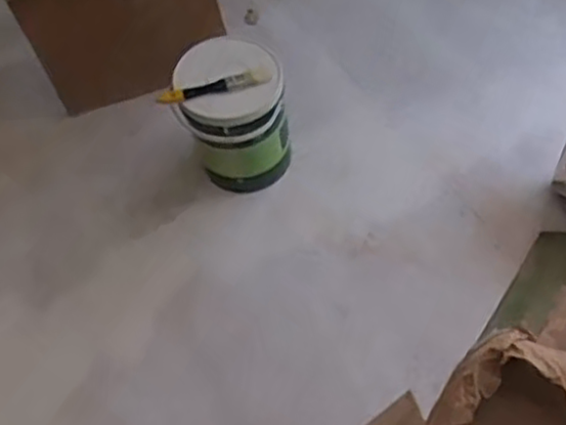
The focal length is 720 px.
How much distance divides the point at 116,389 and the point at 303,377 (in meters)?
0.273

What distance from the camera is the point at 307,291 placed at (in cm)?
117.1

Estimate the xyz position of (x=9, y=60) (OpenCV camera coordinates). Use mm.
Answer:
(-532, -299, 1458)

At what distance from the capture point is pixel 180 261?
121.4 centimetres

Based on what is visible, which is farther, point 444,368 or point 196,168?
point 196,168

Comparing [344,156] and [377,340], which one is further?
[344,156]

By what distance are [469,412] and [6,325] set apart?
0.727 meters

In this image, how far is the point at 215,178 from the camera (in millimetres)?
1289

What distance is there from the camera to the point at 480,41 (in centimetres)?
143.1

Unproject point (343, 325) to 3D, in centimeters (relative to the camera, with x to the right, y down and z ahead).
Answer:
(9.5, 17.4, 114.4)

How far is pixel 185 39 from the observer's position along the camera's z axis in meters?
1.326

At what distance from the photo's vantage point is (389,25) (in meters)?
1.459

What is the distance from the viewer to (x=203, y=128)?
3.720 feet

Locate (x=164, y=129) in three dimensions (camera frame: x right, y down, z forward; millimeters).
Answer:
(-216, -154, 1349)

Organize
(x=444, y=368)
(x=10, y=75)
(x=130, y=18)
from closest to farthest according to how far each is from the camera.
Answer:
(x=444, y=368) → (x=130, y=18) → (x=10, y=75)

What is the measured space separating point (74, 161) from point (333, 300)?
0.560 meters

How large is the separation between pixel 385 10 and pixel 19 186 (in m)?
0.792

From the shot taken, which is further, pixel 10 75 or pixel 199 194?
pixel 10 75

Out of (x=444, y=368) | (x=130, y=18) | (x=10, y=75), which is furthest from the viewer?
(x=10, y=75)

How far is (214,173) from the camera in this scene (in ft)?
4.196

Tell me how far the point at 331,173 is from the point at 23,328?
564 mm

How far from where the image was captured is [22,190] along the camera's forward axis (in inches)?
53.53

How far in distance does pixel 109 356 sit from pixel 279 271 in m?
0.285
